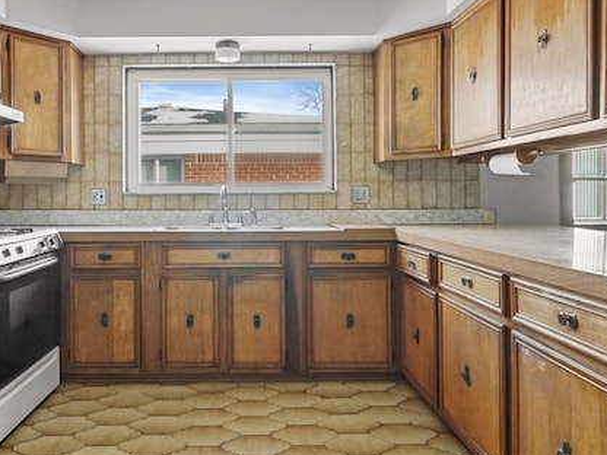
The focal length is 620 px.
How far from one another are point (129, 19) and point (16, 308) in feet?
5.92

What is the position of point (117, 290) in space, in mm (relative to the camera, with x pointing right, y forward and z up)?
(-1042, 3377, -356)

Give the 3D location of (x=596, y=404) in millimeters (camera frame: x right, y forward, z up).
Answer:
(693, 1557, -422)

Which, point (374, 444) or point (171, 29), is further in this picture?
point (171, 29)

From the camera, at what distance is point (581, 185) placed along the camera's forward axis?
344 centimetres

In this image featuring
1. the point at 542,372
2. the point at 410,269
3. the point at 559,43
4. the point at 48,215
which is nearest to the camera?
the point at 542,372

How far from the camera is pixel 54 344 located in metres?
3.25

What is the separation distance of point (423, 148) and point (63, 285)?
7.16 feet

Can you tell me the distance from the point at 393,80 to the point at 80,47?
6.28 ft

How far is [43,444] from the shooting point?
2552 mm

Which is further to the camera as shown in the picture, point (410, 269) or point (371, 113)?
point (371, 113)

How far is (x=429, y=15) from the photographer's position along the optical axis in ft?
11.2

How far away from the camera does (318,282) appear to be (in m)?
3.49

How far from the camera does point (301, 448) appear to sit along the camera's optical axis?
258cm

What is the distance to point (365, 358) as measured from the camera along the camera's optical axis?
11.6 ft

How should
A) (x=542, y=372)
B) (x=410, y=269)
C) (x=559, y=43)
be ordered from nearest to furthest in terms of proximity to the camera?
(x=542, y=372) < (x=559, y=43) < (x=410, y=269)

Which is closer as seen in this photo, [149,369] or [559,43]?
[559,43]

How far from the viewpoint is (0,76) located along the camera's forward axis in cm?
323

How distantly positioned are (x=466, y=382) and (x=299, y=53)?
2.38 m

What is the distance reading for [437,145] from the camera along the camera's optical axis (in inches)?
140

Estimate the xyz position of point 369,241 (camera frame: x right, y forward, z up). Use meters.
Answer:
(0.36, 3.49, -0.08)

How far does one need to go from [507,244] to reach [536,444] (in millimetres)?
719

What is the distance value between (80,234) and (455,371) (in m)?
2.05
